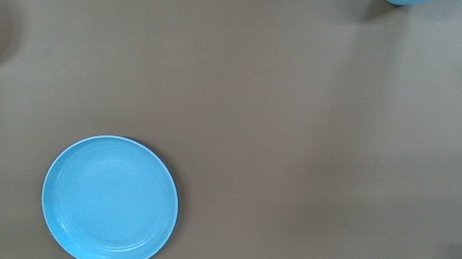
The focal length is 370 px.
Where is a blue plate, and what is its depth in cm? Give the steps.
Position in the image: (109, 194)
Edges: (42, 202), (177, 202)
Apparent size = 177 - 42 = 135 px
Real size ≈ 19.9 cm
Depth = focal length × real size / apparent size = 370 × 19.9 / 135 = 54.5 cm
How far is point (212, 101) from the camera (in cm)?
54.0
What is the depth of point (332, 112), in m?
0.538
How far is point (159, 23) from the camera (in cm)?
52.9
